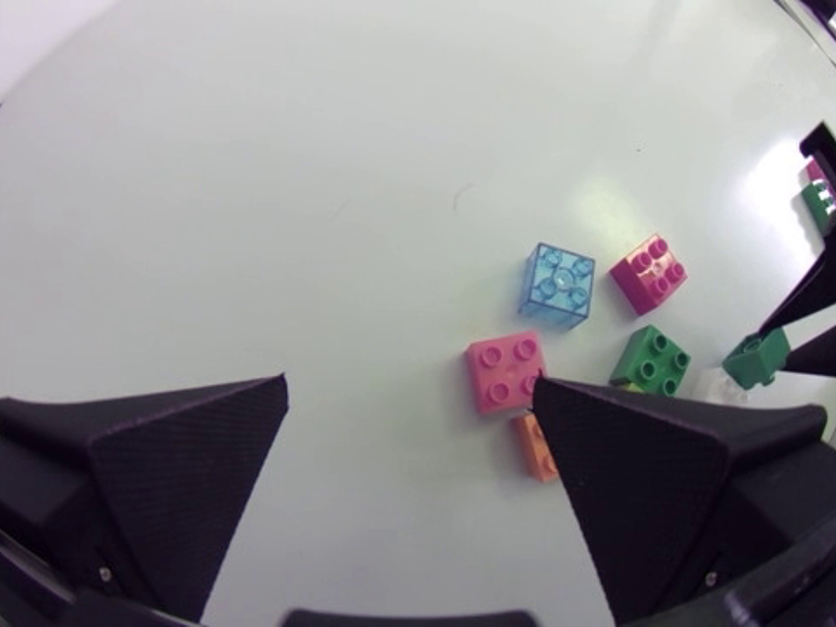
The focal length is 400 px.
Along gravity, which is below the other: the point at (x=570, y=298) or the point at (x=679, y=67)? It's the point at (x=679, y=67).
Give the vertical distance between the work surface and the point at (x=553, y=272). It's 19 millimetres up.
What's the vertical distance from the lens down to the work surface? The camera is at 186 millimetres.
